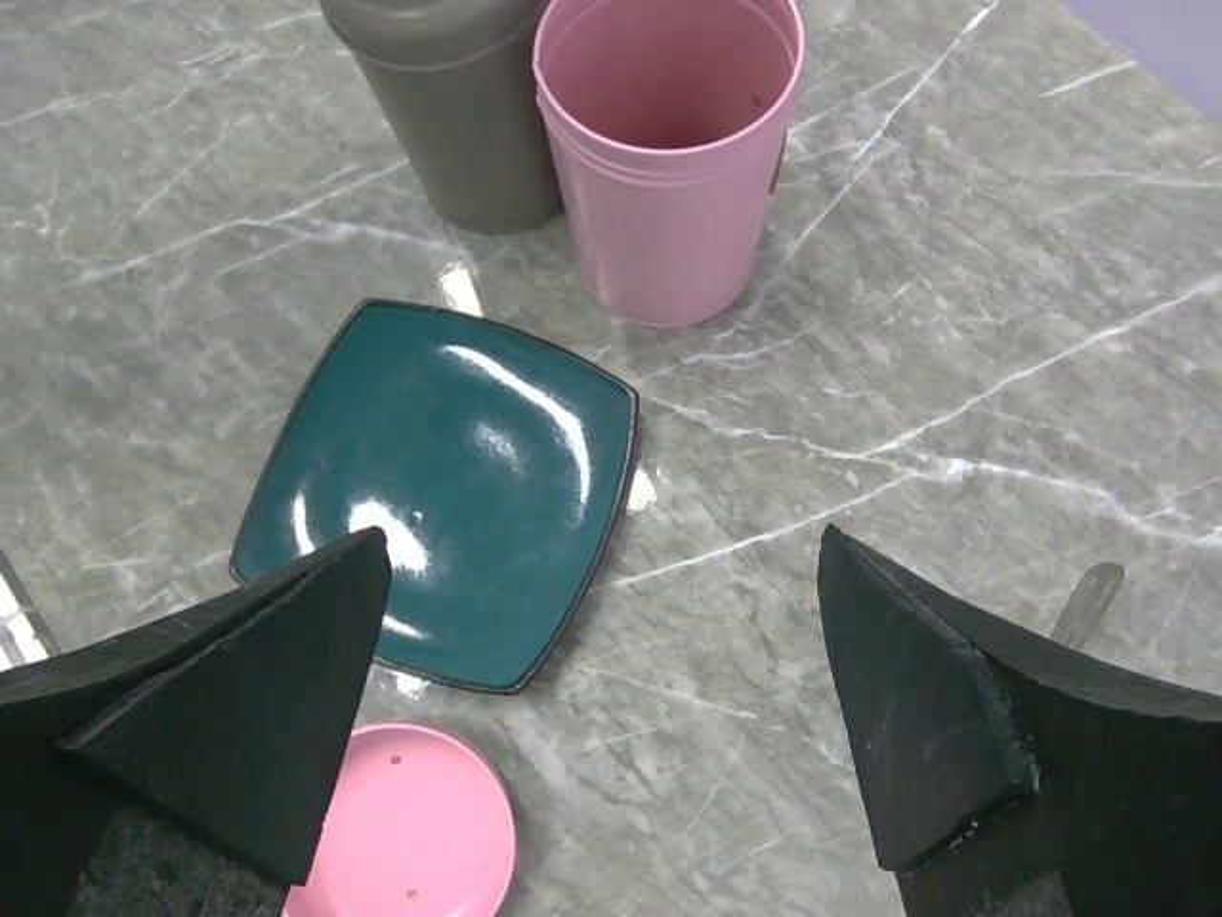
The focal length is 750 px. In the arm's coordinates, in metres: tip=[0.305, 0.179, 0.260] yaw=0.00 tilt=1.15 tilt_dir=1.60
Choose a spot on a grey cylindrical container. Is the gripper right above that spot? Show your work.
Grey cylindrical container: at (443, 62)
Where the gripper would land: (646, 618)
Gap right in the image ≈ -0.078 m
Gap up in the image ≈ 0.217 m
Image right, in the arm's axes = (cos(yaw), sin(yaw)) = (cos(0.00), sin(0.00)) = (1.000, 0.000)
Image up, in the arm's axes = (-sin(yaw), cos(yaw)) = (0.000, 1.000)
Move = gap right × image right + gap up × image up = -0.078 × (1.000, 0.000) + 0.217 × (0.000, 1.000) = (-0.078, 0.217) m
Goal = tip + move = (0.305, 0.179) + (-0.078, 0.217) = (0.227, 0.396) m
Distance to move = √((-0.078)² + 0.217²) = 0.231 m
Lined up (within 0.02 m)? 0.231 ≥ 0.02, so no
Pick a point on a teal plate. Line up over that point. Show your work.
Teal plate: at (443, 428)
Where the gripper would land: (646, 618)
Gap right in the image ≈ -0.109 m
Gap up in the image ≈ 0.099 m
Image right, in the arm's axes = (cos(yaw), sin(yaw)) = (cos(0.00), sin(0.00)) = (1.000, 0.000)
Image up, in the arm's axes = (-sin(yaw), cos(yaw)) = (0.000, 1.000)
Move = gap right × image right + gap up × image up = -0.109 × (1.000, 0.000) + 0.099 × (0.000, 1.000) = (-0.109, 0.099) m
Goal = tip + move = (0.305, 0.179) + (-0.109, 0.099) = (0.196, 0.278) m
Distance to move = √((-0.109)² + 0.099²) = 0.147 m
Lined up to begin with (within 0.02 m)? 0.147 ≥ 0.02, so no
